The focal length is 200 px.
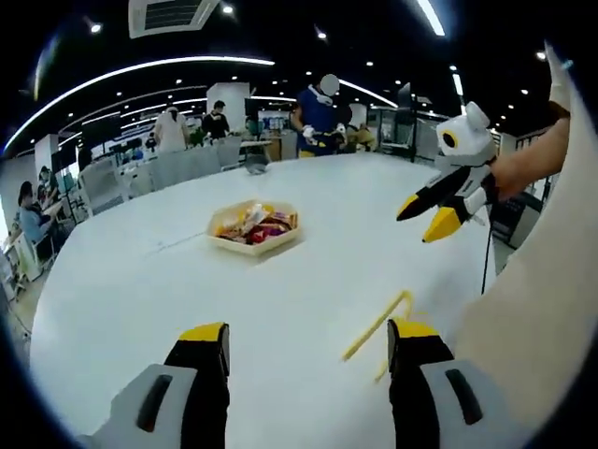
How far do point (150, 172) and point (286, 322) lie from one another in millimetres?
1035

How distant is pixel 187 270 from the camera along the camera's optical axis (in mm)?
301

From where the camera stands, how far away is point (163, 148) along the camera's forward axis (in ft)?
5.405

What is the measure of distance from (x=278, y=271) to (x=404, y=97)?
2246mm

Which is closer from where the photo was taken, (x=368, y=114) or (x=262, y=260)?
(x=262, y=260)

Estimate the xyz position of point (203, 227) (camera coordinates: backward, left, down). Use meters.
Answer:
(-0.439, 0.246, -0.008)

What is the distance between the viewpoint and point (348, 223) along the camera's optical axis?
46.7cm

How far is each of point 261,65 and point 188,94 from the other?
266.2cm

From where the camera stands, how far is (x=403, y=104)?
1.628 metres

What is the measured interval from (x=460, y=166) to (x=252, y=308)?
1.151ft

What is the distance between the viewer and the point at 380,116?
5.021 meters

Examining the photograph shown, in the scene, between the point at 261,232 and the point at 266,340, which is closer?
the point at 266,340

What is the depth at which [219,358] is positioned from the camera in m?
0.071

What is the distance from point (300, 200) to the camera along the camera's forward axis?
59.4cm

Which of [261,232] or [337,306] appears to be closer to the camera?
[337,306]

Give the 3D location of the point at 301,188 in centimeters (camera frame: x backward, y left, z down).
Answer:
(-69.5, 1.0, -15.1)

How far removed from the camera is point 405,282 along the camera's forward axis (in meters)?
0.286
